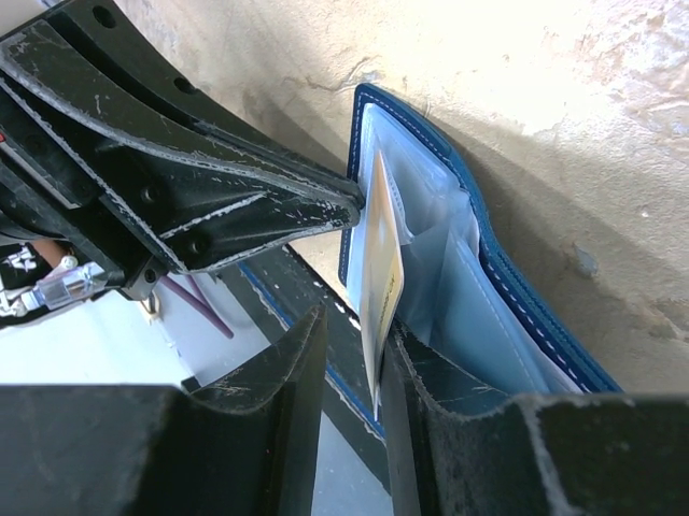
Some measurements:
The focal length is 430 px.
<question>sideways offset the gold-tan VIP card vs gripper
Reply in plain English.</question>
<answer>Maybe 1.1 centimeters right.</answer>
